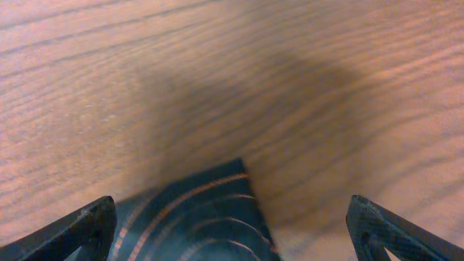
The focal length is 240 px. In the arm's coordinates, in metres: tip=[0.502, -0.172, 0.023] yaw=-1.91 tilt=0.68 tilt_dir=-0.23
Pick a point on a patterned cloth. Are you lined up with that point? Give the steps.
Patterned cloth: at (192, 221)
Where the gripper would land, going straight down: (234, 209)
Gap right in the image ≈ -0.023 m
Gap up in the image ≈ -0.006 m
Image right, in the arm's axes = (cos(yaw), sin(yaw)) = (cos(-1.91), sin(-1.91)) = (-0.333, -0.943)
Image up, in the arm's axes = (-sin(yaw), cos(yaw)) = (0.943, -0.333)
Move = gap right × image right + gap up × image up = -0.023 × (-0.333, -0.943) + (-0.006) × (0.943, -0.333) = (0.002, 0.024) m
Goal = tip + move = (0.502, -0.172) + (0.002, 0.024) = (0.504, -0.148) m
Distance to move = √(0.002² + 0.024²) = 0.024 m
Lined up (within 0.02 m)? 0.024 ≥ 0.02, so no
